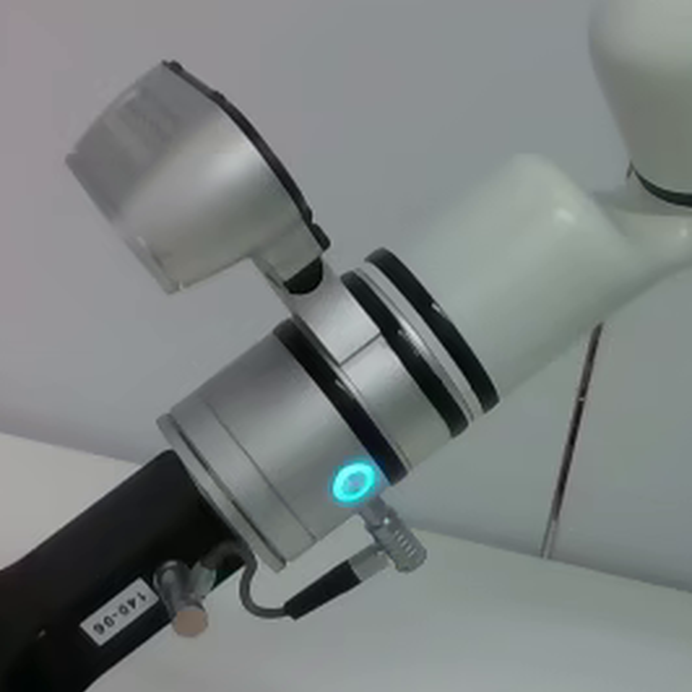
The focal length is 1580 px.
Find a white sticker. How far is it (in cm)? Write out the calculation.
Location: (136, 599)
Edge pixels: (91, 636), (150, 589)
Size in pixels = √((150 − 91)² + (636 − 589)²) = 75 px
Physical size ≈ 2.0 cm
Depth = focal length × physical size / size in pixels = 1580 × 2.0 / 75 = 42.1 cm
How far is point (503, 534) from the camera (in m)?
0.831
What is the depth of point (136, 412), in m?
0.834
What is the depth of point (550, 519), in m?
0.829
